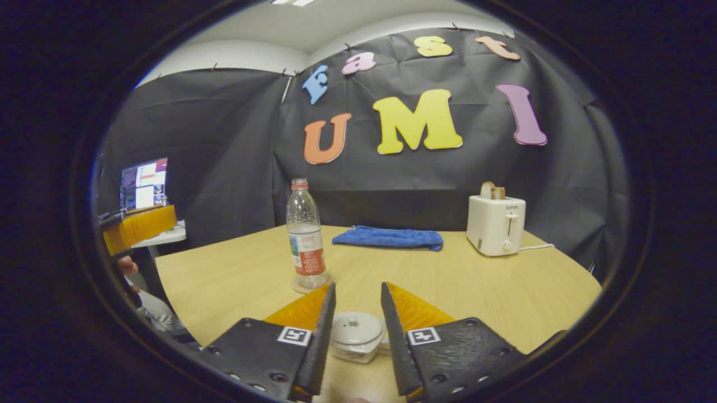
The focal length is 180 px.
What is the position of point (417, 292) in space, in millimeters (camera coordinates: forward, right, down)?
(272, 102, 174)

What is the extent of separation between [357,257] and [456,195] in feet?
1.40

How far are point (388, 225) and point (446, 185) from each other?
0.30 m

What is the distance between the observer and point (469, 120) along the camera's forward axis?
0.49 meters

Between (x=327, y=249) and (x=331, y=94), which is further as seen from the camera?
(x=331, y=94)

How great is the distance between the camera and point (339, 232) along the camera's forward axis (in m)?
0.72

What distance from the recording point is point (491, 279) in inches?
10.20

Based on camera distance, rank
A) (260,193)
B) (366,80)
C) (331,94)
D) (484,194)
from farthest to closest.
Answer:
(260,193) → (331,94) → (366,80) → (484,194)

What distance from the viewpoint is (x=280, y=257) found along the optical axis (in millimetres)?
453

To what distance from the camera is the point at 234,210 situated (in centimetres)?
89.6

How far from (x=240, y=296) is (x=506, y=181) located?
82.4 cm

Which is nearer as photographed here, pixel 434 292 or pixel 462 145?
pixel 434 292

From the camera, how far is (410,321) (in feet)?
0.25

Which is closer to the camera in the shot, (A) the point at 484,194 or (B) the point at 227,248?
(A) the point at 484,194

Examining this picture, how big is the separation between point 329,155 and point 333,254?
591mm

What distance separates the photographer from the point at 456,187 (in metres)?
0.57

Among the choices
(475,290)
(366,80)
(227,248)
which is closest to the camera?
(475,290)

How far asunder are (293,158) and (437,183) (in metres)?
0.79

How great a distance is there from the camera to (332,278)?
344mm

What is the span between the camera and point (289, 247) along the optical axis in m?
0.54

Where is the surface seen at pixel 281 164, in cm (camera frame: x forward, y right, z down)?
(100.8, -48.9, -29.1)

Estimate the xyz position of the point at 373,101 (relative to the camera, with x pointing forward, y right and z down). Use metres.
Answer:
(0.714, 0.062, -0.564)

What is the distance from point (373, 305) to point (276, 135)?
121.7 centimetres
